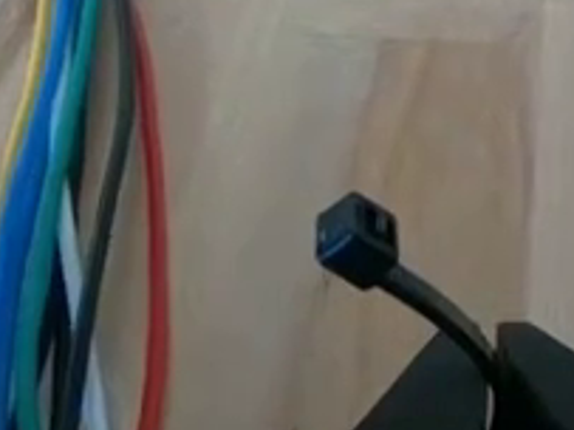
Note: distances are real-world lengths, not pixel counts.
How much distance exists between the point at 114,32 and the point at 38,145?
1.31 inches

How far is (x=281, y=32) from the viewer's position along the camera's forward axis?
0.525ft

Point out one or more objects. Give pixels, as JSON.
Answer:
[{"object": "ziptie", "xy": [385, 267]}]

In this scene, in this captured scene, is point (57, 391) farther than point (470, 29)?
No

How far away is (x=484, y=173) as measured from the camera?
135 mm

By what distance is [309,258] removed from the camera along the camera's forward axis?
12.9 cm

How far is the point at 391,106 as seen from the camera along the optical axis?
146mm

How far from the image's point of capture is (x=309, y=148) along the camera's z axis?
0.467 feet

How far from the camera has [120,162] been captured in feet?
0.473

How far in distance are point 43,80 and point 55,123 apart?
0.011 metres

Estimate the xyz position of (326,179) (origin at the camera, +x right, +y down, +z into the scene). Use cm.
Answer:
(0.6, -0.5, 13.8)

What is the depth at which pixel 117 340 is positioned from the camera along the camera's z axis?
0.407ft

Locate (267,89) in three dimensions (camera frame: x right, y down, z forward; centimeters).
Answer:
(-0.3, -2.1, 15.2)

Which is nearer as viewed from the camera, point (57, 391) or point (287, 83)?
point (57, 391)

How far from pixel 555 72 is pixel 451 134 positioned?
2.2cm

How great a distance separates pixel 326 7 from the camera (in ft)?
0.534

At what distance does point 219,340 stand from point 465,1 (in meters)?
0.077
